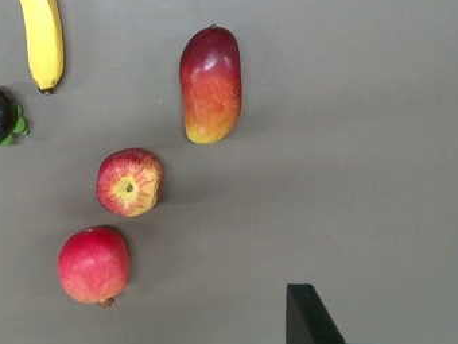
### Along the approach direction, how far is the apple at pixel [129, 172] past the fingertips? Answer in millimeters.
363

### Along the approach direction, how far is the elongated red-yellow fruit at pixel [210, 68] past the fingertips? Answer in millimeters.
346

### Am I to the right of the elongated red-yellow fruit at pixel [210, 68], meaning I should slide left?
no

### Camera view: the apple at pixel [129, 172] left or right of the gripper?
left

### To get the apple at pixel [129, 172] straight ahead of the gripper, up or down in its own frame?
down

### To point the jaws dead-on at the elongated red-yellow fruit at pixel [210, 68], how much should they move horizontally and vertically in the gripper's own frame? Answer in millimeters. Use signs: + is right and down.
[50, -63]

